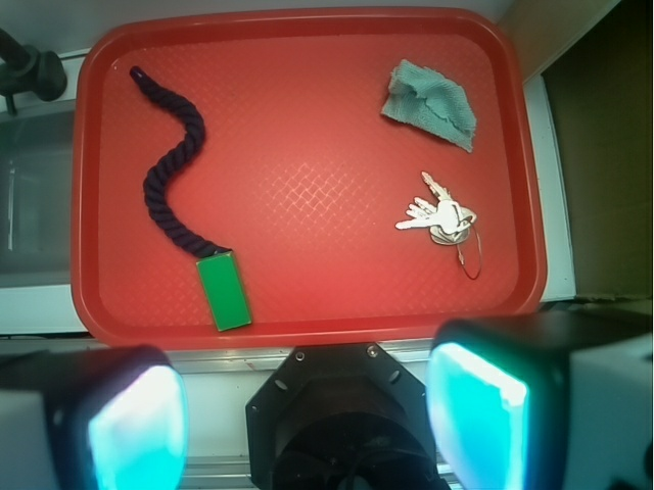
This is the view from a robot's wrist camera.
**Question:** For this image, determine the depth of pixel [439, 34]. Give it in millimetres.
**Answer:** 316 millimetres

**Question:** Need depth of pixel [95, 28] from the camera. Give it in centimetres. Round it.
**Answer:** 30 centimetres

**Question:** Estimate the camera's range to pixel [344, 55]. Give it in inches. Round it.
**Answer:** 12 inches

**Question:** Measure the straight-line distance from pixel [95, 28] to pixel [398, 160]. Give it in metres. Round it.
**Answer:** 0.32 metres

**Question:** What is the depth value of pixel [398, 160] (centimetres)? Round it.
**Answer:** 31 centimetres

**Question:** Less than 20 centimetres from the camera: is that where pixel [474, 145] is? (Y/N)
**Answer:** N

